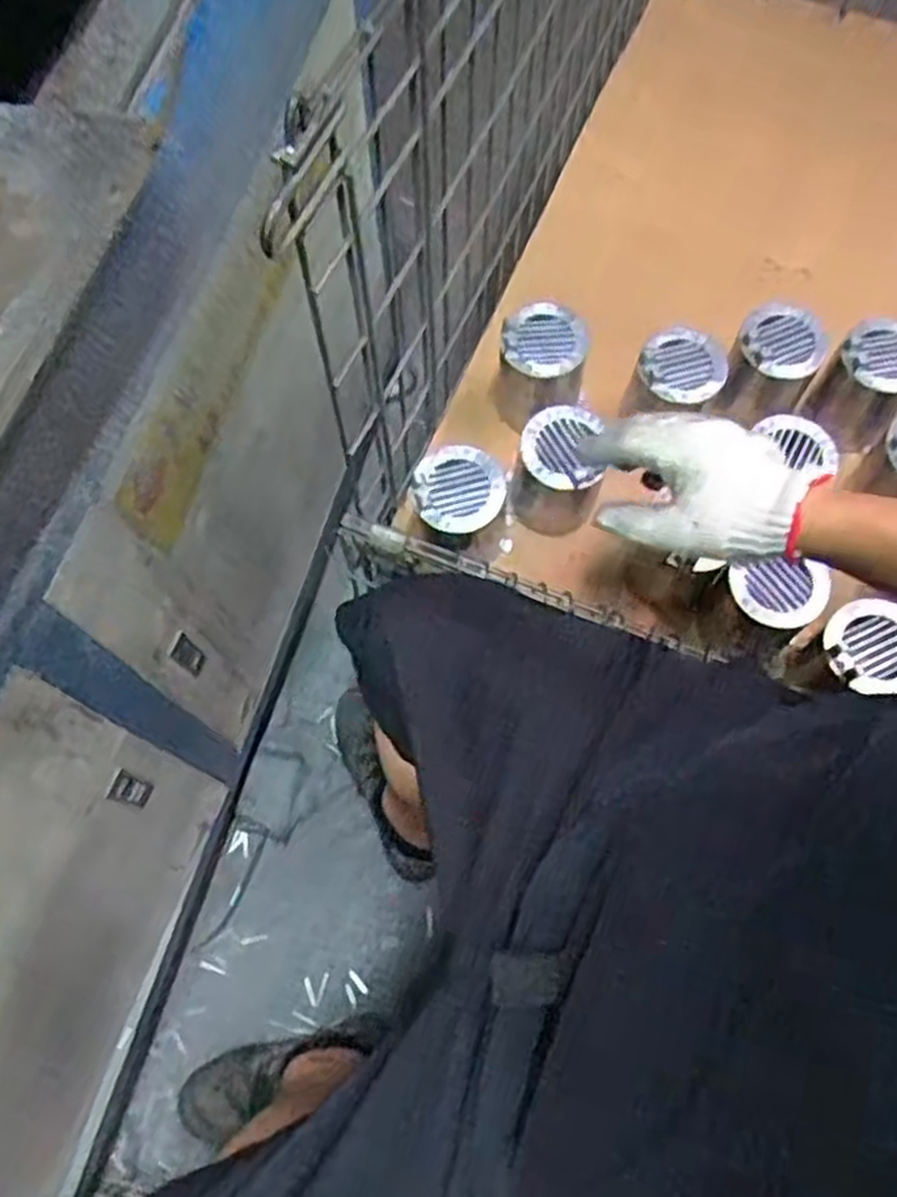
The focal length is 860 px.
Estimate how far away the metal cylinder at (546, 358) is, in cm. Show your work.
Endpoints: (519, 309), (520, 432)
Actual size ~ 12.8 cm
Size in the image = sqrt((520 - 519)**2 + (432 - 309)**2) = 123 px
Depth = focal length * actual size / size in the image = 860 * 12.8 / 123 = 89.5 cm
